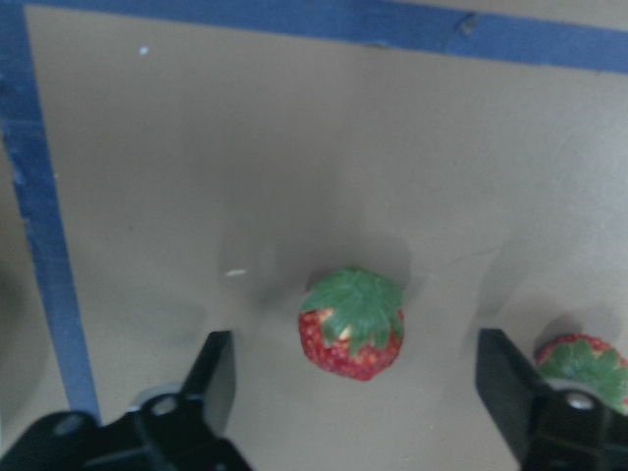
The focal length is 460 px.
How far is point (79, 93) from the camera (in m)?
0.10
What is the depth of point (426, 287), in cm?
14.9
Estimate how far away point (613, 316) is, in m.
0.17
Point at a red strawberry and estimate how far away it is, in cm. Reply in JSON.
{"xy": [351, 316], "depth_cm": 13.4}
